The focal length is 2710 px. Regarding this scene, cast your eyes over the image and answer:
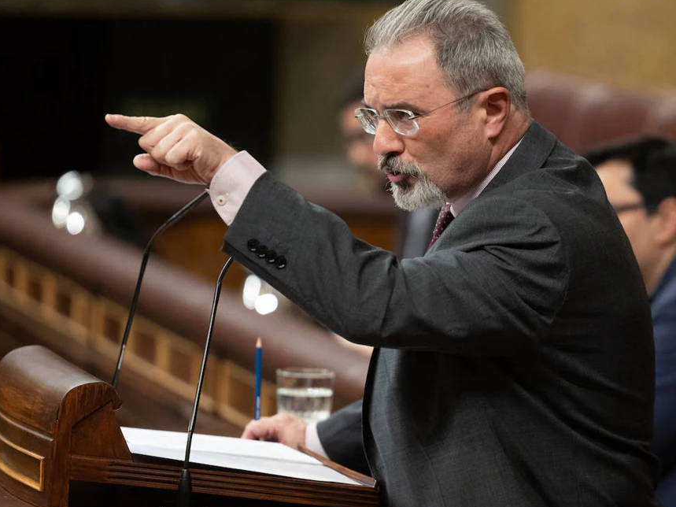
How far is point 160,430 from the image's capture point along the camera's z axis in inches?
156

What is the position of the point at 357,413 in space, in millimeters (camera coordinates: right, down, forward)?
(29, 234, 3956)

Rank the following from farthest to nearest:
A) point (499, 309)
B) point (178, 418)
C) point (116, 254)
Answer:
point (116, 254) > point (178, 418) > point (499, 309)

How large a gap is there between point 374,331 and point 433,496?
377 mm

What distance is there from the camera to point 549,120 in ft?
34.7

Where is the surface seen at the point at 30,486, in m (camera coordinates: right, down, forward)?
(-0.36, 0.27, 3.20)

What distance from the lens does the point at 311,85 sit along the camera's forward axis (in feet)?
46.2

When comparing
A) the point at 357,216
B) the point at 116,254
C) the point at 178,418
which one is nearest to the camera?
the point at 178,418

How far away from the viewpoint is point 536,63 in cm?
1298

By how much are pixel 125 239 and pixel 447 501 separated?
23.5ft

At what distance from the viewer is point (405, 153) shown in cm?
332

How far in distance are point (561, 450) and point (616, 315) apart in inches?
7.1

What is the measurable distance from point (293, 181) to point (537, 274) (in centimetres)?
1073

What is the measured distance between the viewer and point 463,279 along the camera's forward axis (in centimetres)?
303

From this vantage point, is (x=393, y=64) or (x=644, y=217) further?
(x=644, y=217)

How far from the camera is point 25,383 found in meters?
3.31

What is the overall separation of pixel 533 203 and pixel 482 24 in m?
0.27

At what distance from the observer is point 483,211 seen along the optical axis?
3.17 metres

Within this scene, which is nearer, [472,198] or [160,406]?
[472,198]

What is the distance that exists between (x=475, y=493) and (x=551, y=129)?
7.28 m

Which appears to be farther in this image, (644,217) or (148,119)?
(644,217)

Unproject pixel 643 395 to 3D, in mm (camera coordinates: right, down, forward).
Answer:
(391, 182, 3467)

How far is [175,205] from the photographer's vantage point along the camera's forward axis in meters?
12.2
